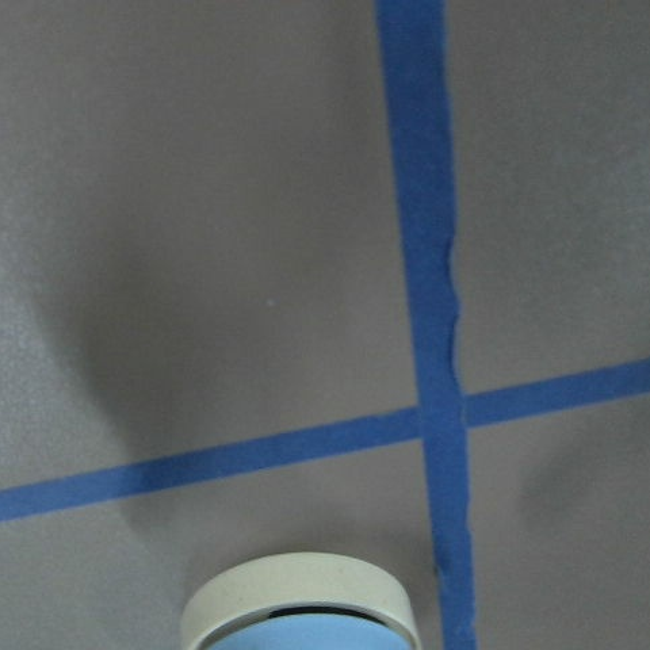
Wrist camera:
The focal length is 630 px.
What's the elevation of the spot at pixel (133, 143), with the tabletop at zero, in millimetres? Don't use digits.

zero millimetres

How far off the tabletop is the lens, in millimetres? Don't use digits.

one hundred five millimetres

